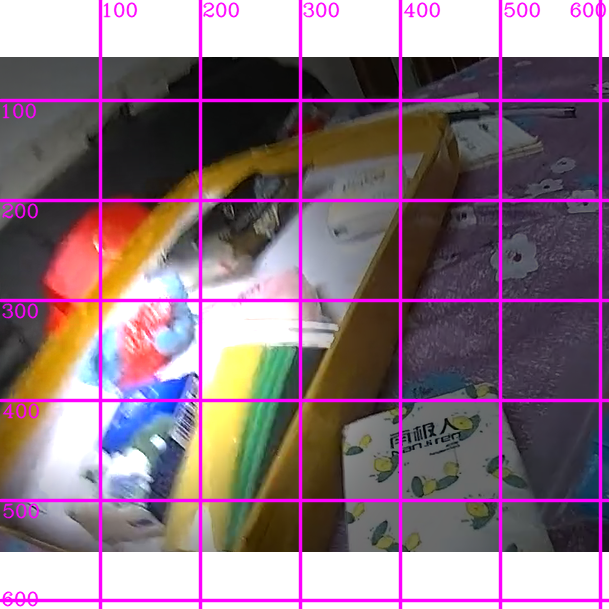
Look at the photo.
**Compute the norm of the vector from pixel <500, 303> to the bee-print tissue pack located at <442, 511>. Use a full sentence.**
Pixel <500, 303> and the bee-print tissue pack located at <442, 511> are 11.7 cm apart.

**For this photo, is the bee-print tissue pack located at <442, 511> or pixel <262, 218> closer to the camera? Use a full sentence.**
Between the bee-print tissue pack located at <442, 511> and pixel <262, 218>, the one more in the foreground is the bee-print tissue pack located at <442, 511>.

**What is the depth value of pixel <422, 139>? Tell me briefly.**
The camera sees pixel <422, 139> at a depth of 33.7 cm.

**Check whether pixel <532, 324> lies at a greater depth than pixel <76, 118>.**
no

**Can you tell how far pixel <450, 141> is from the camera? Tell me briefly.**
Pixel <450, 141> sits 30.0 cm from the camera.

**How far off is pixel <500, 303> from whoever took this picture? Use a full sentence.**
In this image, the depth of pixel <500, 303> is roughly 21.1 cm.

